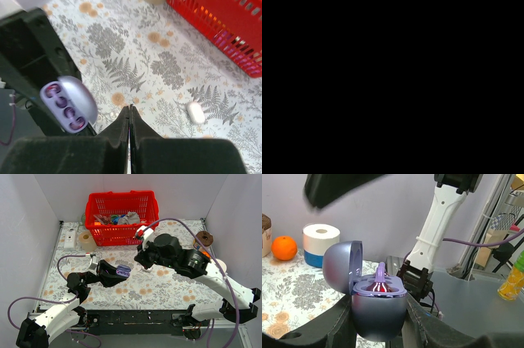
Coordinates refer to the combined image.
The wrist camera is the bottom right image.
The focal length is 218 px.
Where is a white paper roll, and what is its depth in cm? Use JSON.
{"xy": [322, 244], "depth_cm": 65.0}
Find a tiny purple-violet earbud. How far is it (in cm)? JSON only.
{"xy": [381, 273], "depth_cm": 11.6}
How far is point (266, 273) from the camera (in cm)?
61.6
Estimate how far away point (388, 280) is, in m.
0.123
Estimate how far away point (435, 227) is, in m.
0.478
